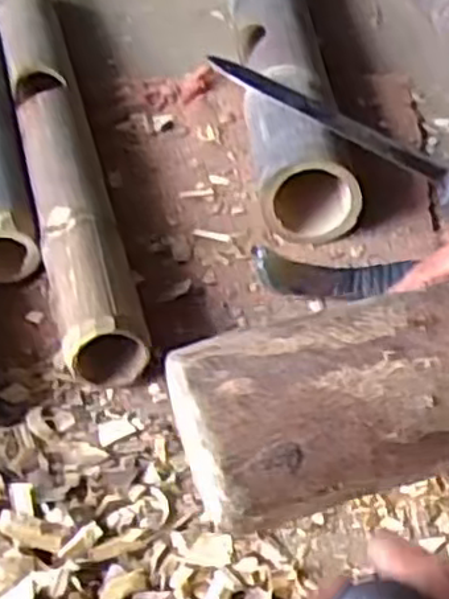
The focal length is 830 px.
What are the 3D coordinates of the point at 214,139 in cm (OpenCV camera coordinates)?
(-0.7, -14.4, 80.5)

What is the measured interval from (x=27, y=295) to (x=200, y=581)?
0.925 feet

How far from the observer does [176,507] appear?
20.50 inches

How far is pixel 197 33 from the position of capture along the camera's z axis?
1007mm

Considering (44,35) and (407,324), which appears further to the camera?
(44,35)

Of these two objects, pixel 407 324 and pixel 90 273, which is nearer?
pixel 407 324

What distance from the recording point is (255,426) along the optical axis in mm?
273

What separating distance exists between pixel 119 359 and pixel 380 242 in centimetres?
24.3

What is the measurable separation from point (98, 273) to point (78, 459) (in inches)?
5.00

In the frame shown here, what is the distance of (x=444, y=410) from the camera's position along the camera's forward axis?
282 mm

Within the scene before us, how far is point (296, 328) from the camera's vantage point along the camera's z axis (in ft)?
0.953

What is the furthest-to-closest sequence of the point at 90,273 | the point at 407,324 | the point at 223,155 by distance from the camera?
the point at 223,155 → the point at 90,273 → the point at 407,324

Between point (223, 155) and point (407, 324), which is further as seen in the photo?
point (223, 155)

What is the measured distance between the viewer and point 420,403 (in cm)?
27.9

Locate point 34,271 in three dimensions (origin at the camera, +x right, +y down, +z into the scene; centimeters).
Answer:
(-14.3, -1.8, 66.8)

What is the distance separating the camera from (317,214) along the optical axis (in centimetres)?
67.1

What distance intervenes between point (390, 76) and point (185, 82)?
0.204 metres

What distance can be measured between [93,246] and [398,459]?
0.370 m

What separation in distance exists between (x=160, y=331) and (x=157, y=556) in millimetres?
179

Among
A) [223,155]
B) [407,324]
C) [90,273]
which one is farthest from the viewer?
[223,155]

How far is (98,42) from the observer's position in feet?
3.219

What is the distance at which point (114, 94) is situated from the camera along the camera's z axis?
86.9 centimetres

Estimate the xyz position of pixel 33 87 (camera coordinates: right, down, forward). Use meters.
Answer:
(-0.168, -0.185, 0.815)
